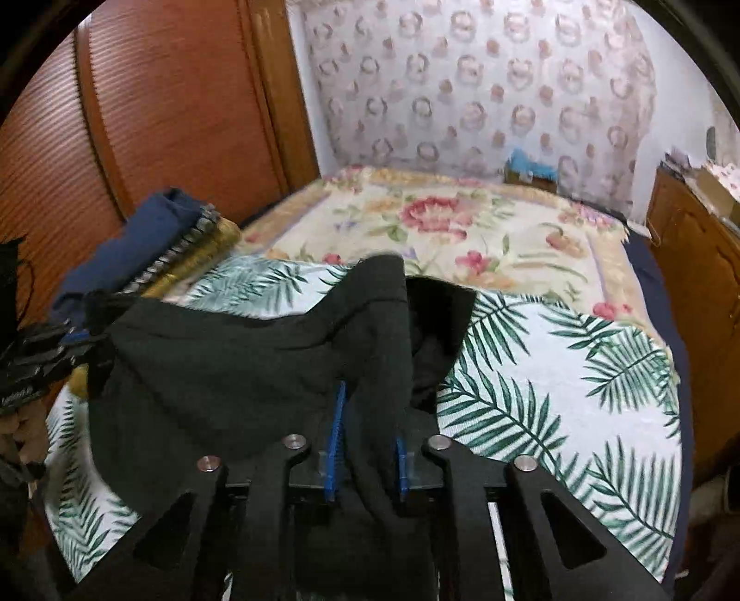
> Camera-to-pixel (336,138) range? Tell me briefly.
Close to 1807 millimetres.
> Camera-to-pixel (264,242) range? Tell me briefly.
Close to 783 millimetres.
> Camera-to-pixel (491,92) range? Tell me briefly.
Close to 1168 millimetres.
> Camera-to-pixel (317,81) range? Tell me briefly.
Close to 1493 millimetres.
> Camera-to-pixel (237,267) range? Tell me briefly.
Close to 331 millimetres.
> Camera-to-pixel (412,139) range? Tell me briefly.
Close to 1607 millimetres.
